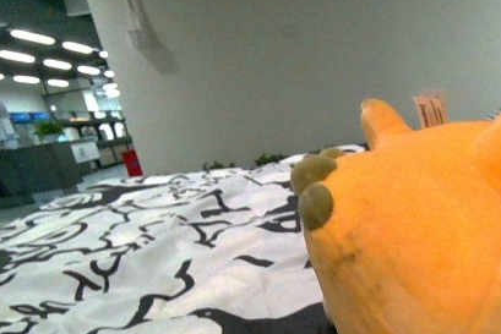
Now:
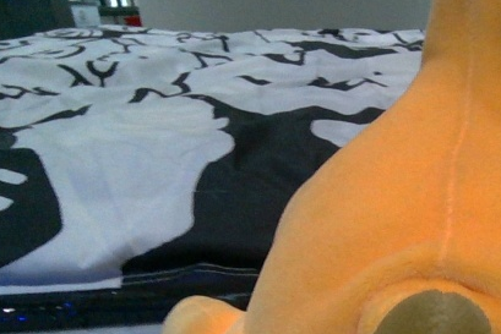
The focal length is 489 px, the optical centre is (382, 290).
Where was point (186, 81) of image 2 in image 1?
[189, 271]
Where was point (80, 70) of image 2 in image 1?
[84, 273]
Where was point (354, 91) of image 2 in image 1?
hidden
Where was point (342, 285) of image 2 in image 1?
out of view
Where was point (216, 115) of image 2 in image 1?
out of view
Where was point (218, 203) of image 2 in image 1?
out of view
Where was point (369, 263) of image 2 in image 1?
out of view
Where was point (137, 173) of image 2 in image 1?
out of view
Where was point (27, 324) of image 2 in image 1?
out of view
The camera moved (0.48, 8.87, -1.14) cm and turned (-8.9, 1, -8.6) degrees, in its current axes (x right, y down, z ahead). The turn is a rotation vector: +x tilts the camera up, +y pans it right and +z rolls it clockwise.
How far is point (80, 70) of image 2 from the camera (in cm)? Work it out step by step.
In image 1: (84, 273)
Lens distortion: small
Corrected for the turn = (84, 273) rotated by (8.9, -1, 8.6) degrees = (76, 148)
Parallax in y = 148 - 70 = 78 px
Pixels from centre = 148 - 290 = -142 px
Depth = (focal length * move down - pixels from centre * move ahead) / parallax = (489 * 8.87 - (-142) * (-1.14)) / 78 = (4337.43 - 161.88) / 78 = 4175.55 / 78 = 53.5 cm
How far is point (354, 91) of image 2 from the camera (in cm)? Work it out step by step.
In image 1: hidden, so can't triangulate
Depth ≈ 43.0 cm
